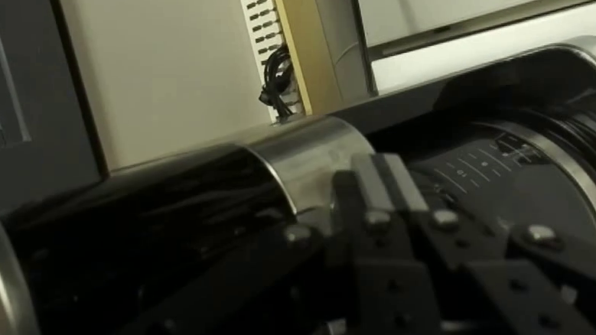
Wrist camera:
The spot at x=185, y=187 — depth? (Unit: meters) 0.178 meters
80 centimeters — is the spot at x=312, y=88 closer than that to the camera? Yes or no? Yes
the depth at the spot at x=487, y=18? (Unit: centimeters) 54.1 centimeters
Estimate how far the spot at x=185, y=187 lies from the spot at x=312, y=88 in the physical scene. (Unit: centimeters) 41.6 centimeters
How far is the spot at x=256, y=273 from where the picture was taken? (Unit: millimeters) 108 millimeters
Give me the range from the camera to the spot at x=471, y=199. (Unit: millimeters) 282 millimeters
